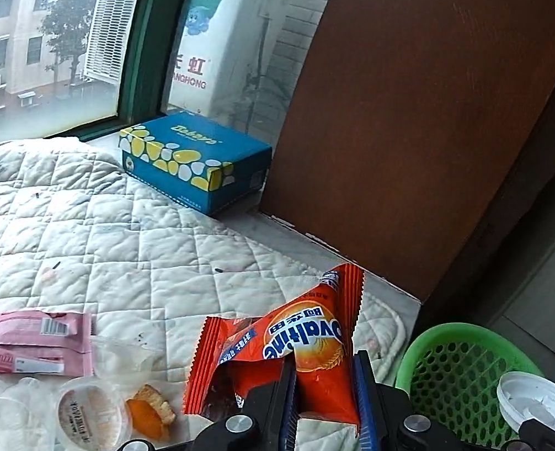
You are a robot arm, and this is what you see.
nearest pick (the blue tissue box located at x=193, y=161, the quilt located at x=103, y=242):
The quilt.
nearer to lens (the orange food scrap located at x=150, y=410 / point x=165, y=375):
The orange food scrap located at x=150, y=410.
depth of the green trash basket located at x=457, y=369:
37.5 cm.
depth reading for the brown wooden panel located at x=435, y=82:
34.7 cm.
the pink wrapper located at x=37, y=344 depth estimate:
24.8 cm.
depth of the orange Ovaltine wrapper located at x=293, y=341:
11.0 cm.
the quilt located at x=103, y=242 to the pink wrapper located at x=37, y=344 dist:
17.9 cm.
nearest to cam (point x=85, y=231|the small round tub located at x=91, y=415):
The small round tub located at x=91, y=415.
